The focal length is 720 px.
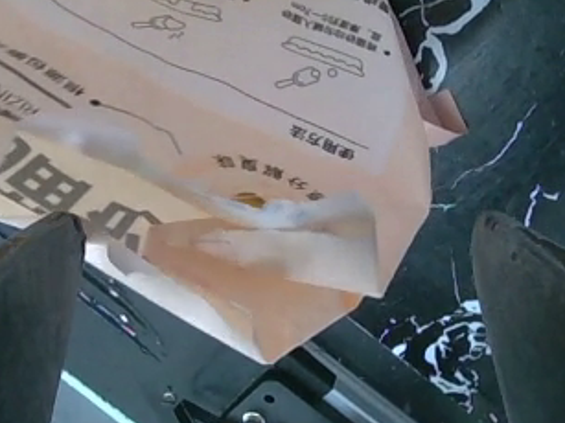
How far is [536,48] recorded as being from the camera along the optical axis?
0.291 meters

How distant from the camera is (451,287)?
35.8cm

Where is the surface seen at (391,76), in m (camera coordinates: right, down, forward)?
(0.032, -0.040, 0.211)

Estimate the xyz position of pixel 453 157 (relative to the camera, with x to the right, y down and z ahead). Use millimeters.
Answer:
(77, -25, 324)

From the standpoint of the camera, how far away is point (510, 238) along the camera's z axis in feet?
0.416

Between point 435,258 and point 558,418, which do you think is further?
point 435,258

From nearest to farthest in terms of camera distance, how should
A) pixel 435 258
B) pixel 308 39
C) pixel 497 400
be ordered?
pixel 308 39
pixel 435 258
pixel 497 400

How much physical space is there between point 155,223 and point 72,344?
11.90 inches

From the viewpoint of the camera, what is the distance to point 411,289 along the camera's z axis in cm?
36.6

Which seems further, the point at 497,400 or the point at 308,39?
the point at 497,400

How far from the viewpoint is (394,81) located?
21.1 centimetres

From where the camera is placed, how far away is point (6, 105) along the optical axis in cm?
17.6

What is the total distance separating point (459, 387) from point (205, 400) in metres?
0.148

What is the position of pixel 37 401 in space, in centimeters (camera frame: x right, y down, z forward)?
(-4.1, 3.2, 12.5)

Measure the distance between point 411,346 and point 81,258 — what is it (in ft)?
0.865

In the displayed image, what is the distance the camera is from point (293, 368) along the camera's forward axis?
41.0 centimetres

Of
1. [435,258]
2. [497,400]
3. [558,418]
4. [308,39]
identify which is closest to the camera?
[558,418]

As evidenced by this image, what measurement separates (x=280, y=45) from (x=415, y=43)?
0.115 meters

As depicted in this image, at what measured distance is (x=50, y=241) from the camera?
0.428ft

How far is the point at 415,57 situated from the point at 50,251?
215mm

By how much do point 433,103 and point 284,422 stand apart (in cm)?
20.6

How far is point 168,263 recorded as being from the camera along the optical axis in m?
0.171
